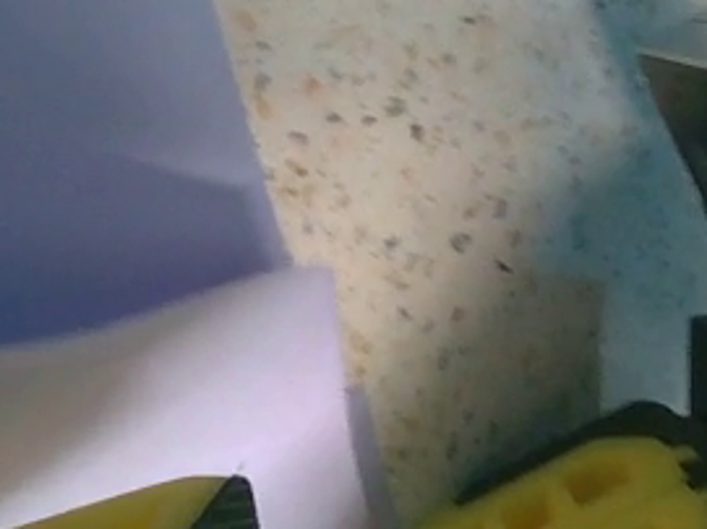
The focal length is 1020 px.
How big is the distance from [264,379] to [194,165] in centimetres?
3.2

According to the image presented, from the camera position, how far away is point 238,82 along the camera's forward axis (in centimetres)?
12.6

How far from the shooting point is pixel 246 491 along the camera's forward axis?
0.309ft

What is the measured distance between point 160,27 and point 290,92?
0.81 inches

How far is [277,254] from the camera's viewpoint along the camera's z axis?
136 mm

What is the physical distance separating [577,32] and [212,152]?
0.240 ft

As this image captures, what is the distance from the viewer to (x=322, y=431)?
0.148 m

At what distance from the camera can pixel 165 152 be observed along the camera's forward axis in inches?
4.79

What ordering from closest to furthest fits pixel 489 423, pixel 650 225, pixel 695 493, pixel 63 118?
pixel 63 118, pixel 695 493, pixel 489 423, pixel 650 225

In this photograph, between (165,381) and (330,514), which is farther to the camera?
(330,514)

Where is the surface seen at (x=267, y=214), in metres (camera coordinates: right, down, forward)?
(-0.011, -0.007, 0.133)

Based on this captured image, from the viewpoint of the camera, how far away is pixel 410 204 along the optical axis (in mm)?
150

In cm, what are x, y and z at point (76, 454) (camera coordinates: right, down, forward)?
(-3.1, 2.1, 12.4)

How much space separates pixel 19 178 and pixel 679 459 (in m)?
0.101

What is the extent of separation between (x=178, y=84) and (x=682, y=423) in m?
0.095

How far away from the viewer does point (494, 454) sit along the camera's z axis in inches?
6.96

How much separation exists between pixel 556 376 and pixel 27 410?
9.8 cm

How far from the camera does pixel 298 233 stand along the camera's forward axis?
0.138 meters

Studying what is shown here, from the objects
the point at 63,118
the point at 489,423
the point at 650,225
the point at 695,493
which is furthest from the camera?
the point at 650,225

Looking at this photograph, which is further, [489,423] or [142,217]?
[489,423]

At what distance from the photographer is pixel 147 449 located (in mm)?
130

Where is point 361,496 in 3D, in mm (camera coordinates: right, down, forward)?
(2, 34, 157)

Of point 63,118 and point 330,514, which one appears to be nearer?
point 63,118
